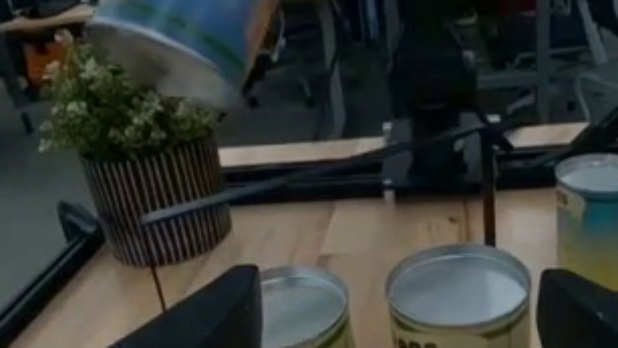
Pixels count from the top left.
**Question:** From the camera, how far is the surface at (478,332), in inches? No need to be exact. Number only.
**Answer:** 11

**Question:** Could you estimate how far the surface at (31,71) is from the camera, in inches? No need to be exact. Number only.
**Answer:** 154

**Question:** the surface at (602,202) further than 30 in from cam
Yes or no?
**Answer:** No

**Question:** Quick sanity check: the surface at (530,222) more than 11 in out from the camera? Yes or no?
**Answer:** Yes

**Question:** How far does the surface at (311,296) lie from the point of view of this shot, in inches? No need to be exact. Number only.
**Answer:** 12

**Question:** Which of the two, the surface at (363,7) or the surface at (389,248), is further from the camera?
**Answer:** surface at (363,7)

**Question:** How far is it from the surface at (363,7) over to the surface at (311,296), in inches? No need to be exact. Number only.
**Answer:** 137

